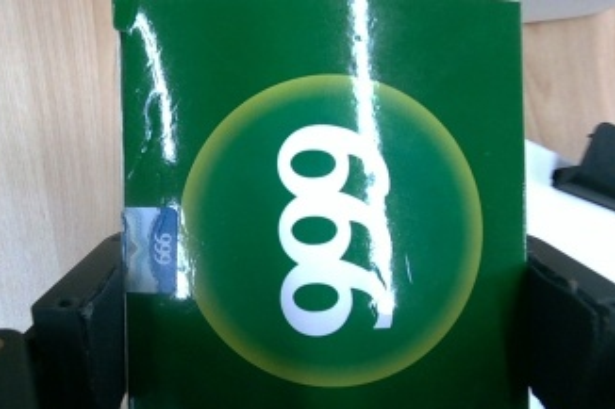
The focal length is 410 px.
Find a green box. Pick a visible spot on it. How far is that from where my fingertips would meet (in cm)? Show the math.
Where the fingertips would meet: pixel (316, 257), depth ~ 11.2 cm
Green box: pixel (325, 132), depth ~ 7.7 cm
Forward = object depth - fingertip depth = 7.7 - 11.2 = -3.5 cm
Right of the fingertips ~ -0.1 cm
Down from the fingertips ~ -2.6 cm
Straight-line distance = sqrt(forward**2 + right**2 + down**2) = sqrt((-3.5)**2 + (-0.1)**2 + (-2.6)**2) = 4.4 cm
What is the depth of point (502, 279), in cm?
8.0
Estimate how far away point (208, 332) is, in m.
0.077
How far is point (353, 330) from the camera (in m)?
0.078
